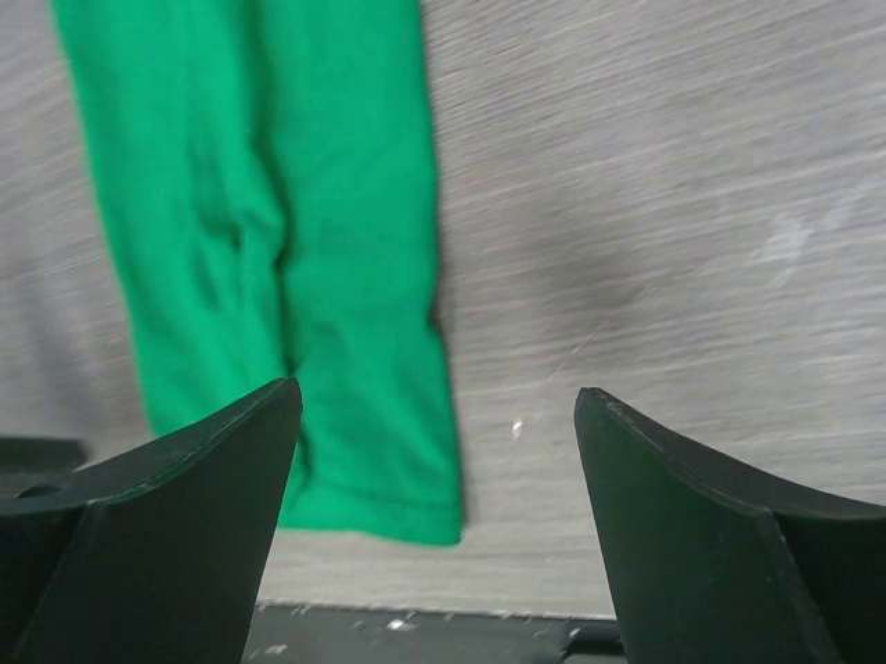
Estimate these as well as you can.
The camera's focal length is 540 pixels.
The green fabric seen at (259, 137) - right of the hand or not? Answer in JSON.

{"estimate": false}

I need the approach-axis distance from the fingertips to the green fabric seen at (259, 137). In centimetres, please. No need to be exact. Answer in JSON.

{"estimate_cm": 15}

